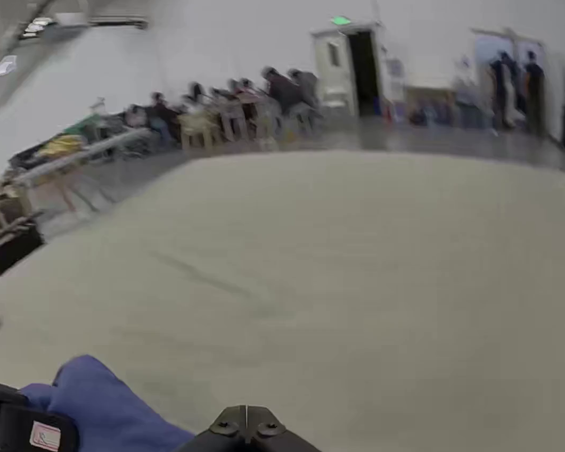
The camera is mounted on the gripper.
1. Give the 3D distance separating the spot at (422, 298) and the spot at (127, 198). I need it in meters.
Around 1.149 m.
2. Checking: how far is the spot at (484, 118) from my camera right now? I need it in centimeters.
The camera is 493.6 cm from the spot at (484, 118).
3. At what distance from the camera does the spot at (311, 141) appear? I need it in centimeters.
472.1 cm from the camera.
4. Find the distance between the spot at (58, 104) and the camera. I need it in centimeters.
893.6 cm, roughly.
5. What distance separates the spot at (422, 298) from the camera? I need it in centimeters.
The depth is 40.6 cm.
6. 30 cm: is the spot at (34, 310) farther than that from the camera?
yep
